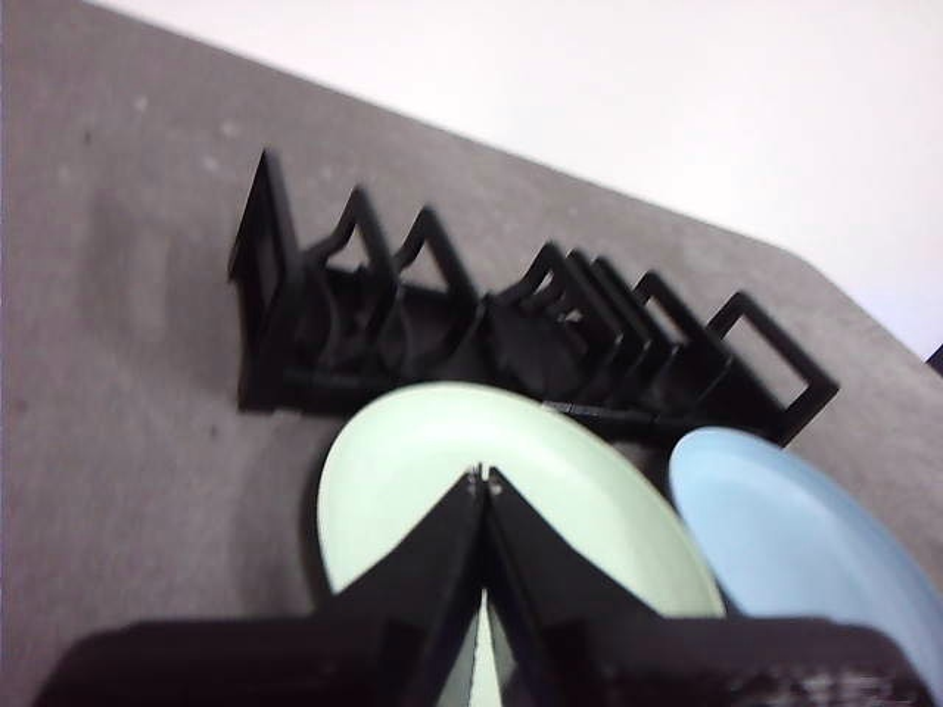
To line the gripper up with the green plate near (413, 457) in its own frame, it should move 36 mm to the left and 96 mm down.
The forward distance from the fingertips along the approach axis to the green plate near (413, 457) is 193 mm.
